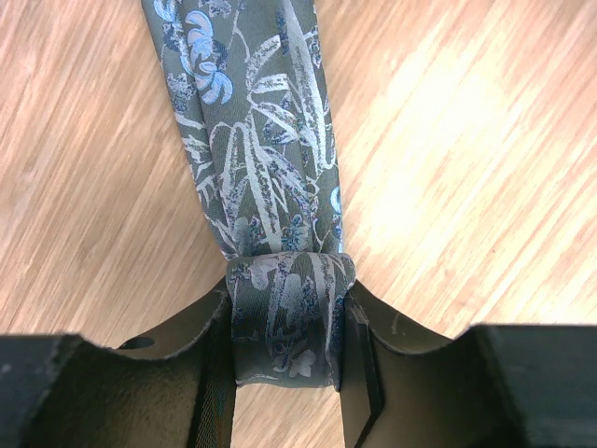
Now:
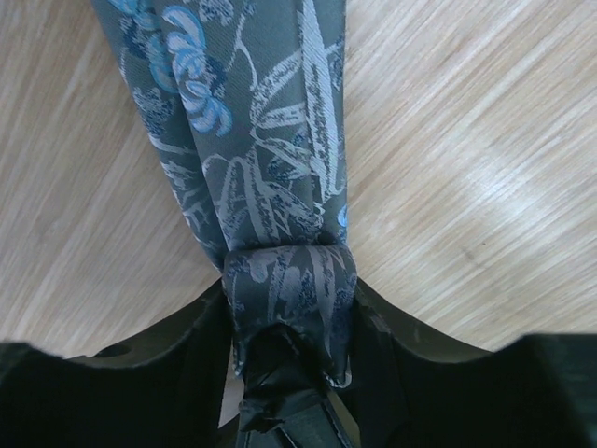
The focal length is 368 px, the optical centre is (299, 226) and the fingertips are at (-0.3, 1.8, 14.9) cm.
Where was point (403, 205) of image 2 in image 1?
[394, 210]
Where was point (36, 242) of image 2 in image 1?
[77, 267]
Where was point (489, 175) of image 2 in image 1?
[466, 171]
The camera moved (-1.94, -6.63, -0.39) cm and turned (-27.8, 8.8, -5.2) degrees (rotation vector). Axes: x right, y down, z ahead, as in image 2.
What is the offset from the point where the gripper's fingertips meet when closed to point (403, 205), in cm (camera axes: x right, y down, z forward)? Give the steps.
Same point in image 1: (394, 210)
Lens distortion: small
With the camera's turn undone = (394, 210) rotated by (27.8, -8.8, 5.2) degrees = (354, 23)
Parallax in y = 23 - 205 = -182 px
Pixels from centre = 23 - 226 = -203 px
Depth = (focal length * move down - pixels from centre * move ahead) / parallax = (368 * (-6.63) - (-203) * (-0.39)) / (-182) = (-2439.84 - 79.17) / (-182) = -2519.01 / (-182) = 13.8 cm
Right of the camera = (x - centre x) * depth / focal length = (403 - 299) * 13.8 / 368 = 3.9 cm
Down from the camera = (y - centre y) * depth / focal length = (205 - 226) * 13.8 / 368 = -0.8 cm
Offset = (right, down, depth) - fingertips = (3.9, -0.8, 13.8) - (-0.3, 1.8, 14.9) = (4.2, -2.6, -1.1) cm
Between the fingers? no
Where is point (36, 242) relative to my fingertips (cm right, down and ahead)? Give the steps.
Same point in image 1: (77, 267)
Lens distortion: small
With the camera's turn undone = (77, 267) rotated by (27.8, -8.8, 5.2) degrees = (-29, 46)
Parallax in y = 46 - 242 = -196 px
Pixels from centre = 46 - 226 = -180 px
Depth = (focal length * move down - pixels from centre * move ahead) / parallax = (368 * (-6.63) - (-180) * (-0.39)) / (-196) = (-2439.84 - 70.2) / (-196) = -2510.04 / (-196) = 12.8 cm
Right of the camera ~ -9.3 cm
Down from the camera ~ 0.6 cm
Offset = (right, down, depth) - fingertips = (-9.3, 0.6, 12.8) - (-0.3, 1.8, 14.9) = (-9.0, -1.2, -2.1) cm
Between the fingers? no
